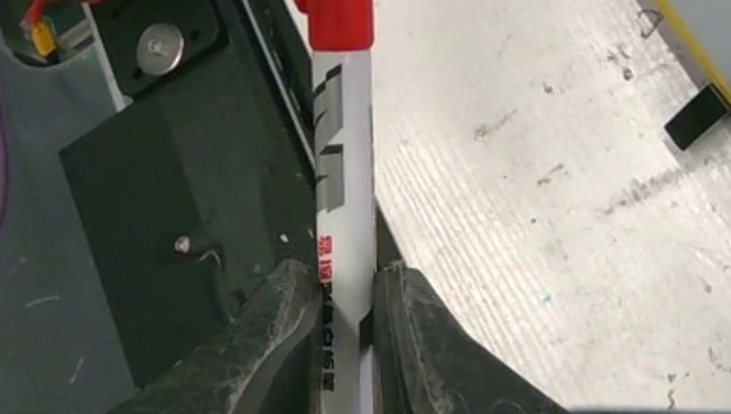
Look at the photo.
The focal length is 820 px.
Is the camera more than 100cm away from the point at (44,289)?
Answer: no
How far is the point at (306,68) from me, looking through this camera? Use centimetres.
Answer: 41.1
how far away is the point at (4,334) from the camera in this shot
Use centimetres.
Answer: 46.4
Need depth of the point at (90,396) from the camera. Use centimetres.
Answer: 43.5
